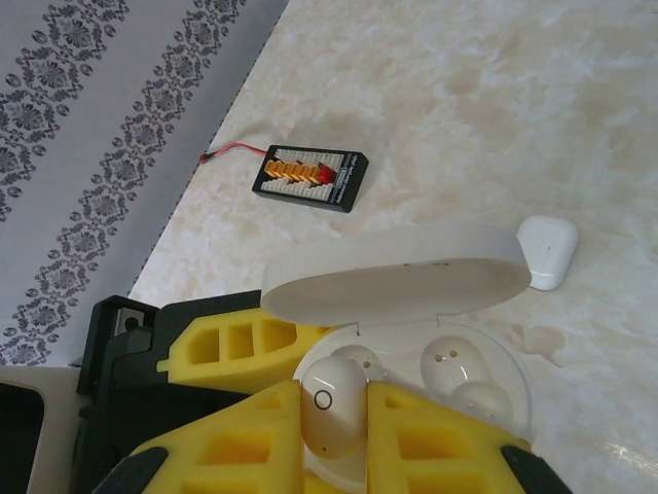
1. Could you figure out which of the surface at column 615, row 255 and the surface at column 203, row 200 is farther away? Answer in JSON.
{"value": "surface at column 203, row 200"}
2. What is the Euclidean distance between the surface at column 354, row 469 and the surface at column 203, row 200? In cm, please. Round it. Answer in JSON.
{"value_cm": 55}
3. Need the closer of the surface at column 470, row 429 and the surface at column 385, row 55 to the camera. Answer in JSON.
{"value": "surface at column 470, row 429"}
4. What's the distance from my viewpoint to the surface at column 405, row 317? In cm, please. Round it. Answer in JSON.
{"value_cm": 10}
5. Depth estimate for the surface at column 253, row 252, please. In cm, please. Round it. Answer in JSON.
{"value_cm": 50}
